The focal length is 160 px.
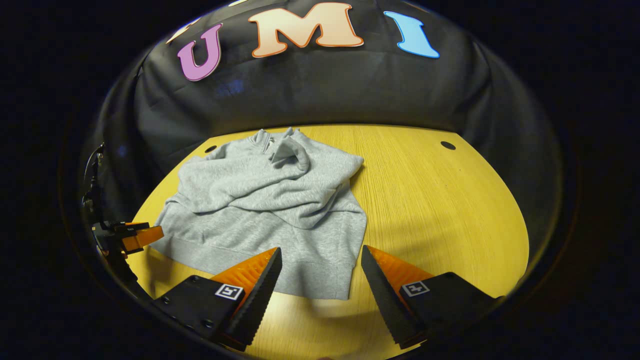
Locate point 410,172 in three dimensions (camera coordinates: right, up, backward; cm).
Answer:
(19.7, 2.9, -31.7)

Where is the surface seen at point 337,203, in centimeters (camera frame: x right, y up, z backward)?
(2.6, -3.5, -24.8)

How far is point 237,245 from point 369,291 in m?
0.197

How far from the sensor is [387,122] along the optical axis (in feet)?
1.772

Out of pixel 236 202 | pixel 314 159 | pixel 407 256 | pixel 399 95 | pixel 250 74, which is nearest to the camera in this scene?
pixel 407 256

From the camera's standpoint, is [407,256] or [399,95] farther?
[399,95]

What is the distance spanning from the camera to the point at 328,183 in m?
0.236

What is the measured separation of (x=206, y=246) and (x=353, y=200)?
0.261 m

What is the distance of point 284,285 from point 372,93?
0.641m

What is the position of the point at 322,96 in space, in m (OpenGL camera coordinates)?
(0.004, 0.351, -0.493)

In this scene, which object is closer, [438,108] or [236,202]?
[236,202]

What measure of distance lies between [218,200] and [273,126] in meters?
0.437

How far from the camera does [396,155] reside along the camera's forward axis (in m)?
0.376

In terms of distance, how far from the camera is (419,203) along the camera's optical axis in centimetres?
24.8

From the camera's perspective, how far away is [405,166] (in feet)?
1.101

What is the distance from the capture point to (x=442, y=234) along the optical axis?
19.0 centimetres

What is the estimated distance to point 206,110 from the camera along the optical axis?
0.486 meters

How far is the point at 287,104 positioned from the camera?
1.689ft

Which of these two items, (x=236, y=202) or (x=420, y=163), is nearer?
(x=236, y=202)

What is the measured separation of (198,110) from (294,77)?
0.446 m

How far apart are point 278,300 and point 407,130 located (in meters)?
0.653

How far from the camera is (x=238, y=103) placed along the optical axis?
489 millimetres

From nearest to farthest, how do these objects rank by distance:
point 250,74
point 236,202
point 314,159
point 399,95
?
point 236,202
point 314,159
point 250,74
point 399,95
